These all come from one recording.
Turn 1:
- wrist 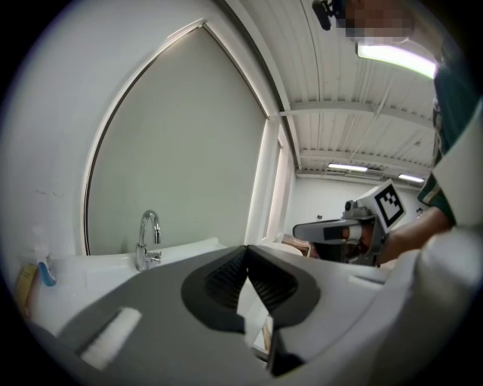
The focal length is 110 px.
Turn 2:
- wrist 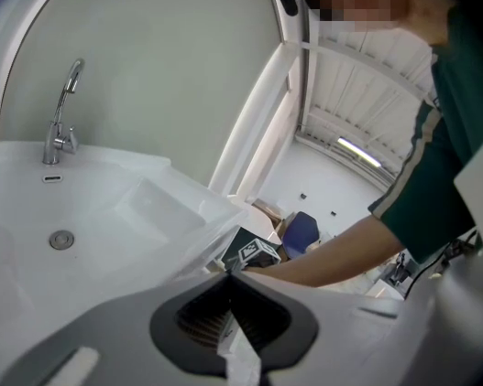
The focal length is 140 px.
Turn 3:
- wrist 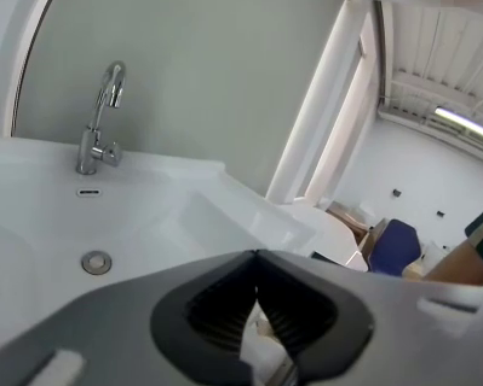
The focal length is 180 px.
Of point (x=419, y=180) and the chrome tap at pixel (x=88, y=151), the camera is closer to the chrome tap at pixel (x=88, y=151).
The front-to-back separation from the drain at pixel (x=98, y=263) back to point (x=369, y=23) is 75.2 centimetres.
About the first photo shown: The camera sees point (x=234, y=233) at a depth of 127.9 centimetres.
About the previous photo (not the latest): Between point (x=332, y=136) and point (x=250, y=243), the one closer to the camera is point (x=250, y=243).
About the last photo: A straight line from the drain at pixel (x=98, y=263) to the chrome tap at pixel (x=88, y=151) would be 24.6 centimetres long.
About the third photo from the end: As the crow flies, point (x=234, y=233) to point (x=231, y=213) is 26.7 centimetres.
